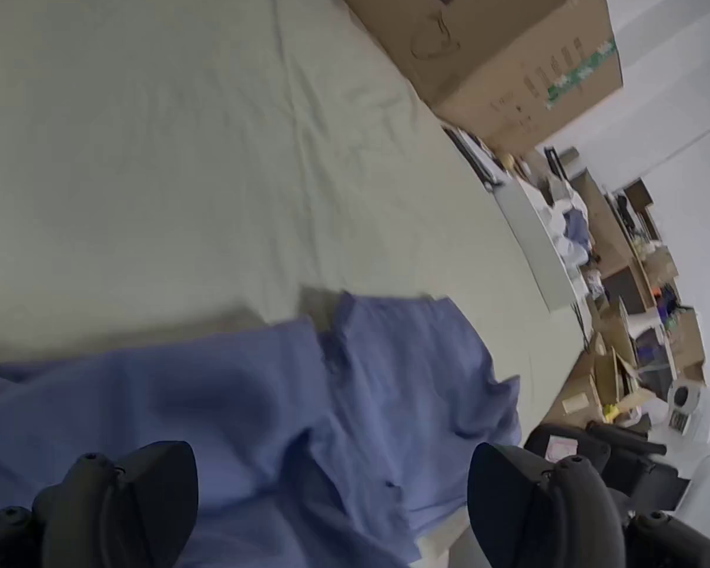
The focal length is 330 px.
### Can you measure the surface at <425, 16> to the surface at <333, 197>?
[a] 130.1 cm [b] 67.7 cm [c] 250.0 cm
[b]

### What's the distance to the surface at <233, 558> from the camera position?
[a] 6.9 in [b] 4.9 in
[b]

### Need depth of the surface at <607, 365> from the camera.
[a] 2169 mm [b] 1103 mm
[b]

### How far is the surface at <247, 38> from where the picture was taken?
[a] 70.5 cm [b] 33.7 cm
[b]

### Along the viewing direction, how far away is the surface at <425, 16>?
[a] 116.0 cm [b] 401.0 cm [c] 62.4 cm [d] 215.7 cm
[c]

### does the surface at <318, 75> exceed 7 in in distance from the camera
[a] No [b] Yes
[b]

